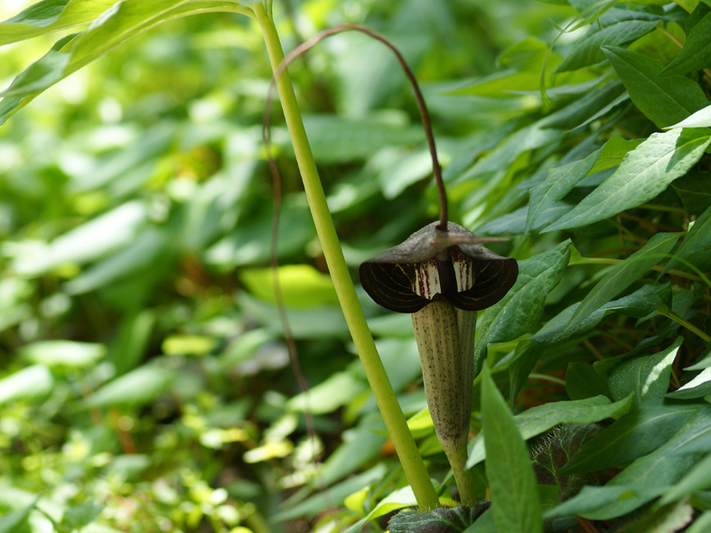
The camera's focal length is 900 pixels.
- What depth would a depth sensor at the camera report for the green leaf near (x=639, y=177)? Use meters.
- 0.307 m
- Held next to each other, which is bigger, the thick green stem near (x=342, y=278) or the dark brown flower cap near (x=439, y=272)?
- The thick green stem
